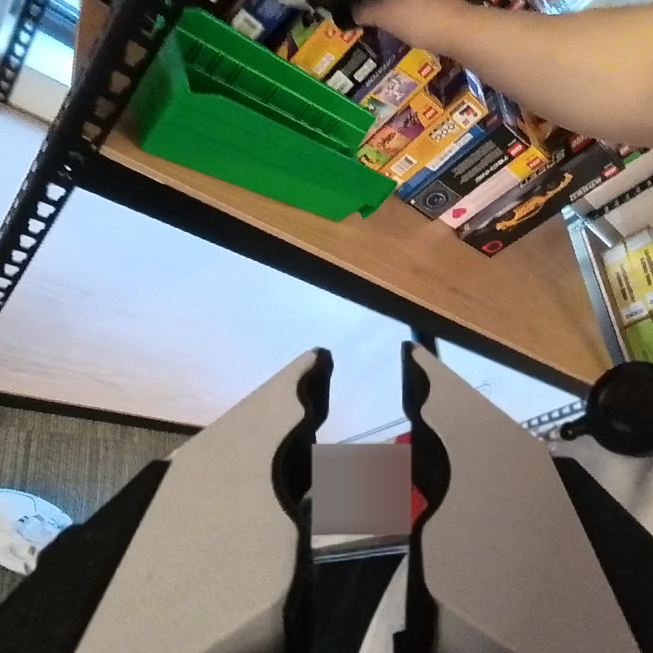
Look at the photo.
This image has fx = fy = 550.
Question: From the camera's point of view, is the surface at x=264, y=536 more than 5cm away?
Answer: yes

Question: distance from camera to the surface at x=393, y=214 (centimeters)?
Answer: about 85.8cm

Question: How far away from the viewer does the surface at x=51, y=193 sit (centimeters)?
Answer: about 60.2cm

Question: I'd like the distance from the camera to the surface at x=137, y=296. Report lengths in centimeters.
Answer: about 119.1cm

Question: If you measured straight from the surface at x=264, y=536 to the surface at x=16, y=353 with a ruler, what would you get (centimeters)?
Answer: about 103.7cm

Question: Distance from the surface at x=393, y=214 to the surface at x=137, y=296 (centimeters)?
Answer: about 60.0cm

